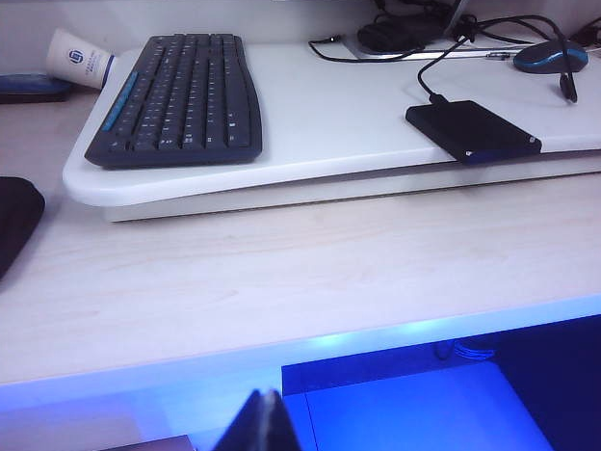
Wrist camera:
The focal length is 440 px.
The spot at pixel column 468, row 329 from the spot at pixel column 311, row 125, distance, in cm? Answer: approx 25.3 cm
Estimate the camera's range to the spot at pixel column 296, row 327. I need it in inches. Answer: Roughly 12.4 in.
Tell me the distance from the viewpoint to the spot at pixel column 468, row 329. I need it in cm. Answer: About 33.0 cm.
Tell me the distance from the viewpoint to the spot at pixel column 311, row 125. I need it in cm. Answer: I'd say 46.1 cm.
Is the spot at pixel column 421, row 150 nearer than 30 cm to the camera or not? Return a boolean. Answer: false
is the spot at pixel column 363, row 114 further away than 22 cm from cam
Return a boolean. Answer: true
